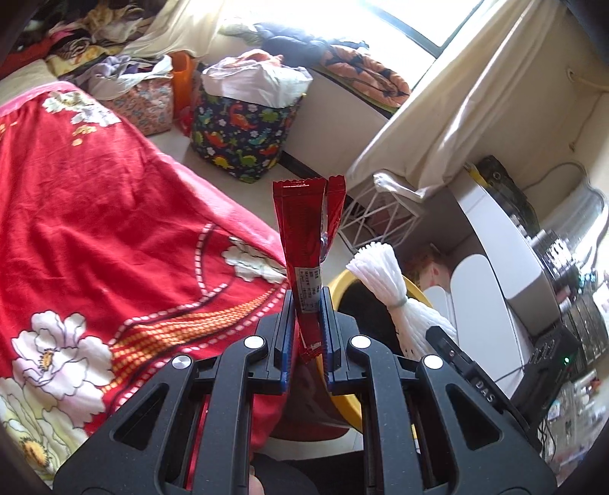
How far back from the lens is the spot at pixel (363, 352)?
0.072 meters, roughly.
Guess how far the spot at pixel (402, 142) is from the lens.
The depth is 1.031 meters.
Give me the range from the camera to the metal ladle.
I can't see the metal ladle here.
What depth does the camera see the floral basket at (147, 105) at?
Roughly 0.843 meters.
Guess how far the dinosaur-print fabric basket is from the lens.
The depth is 0.946 meters.
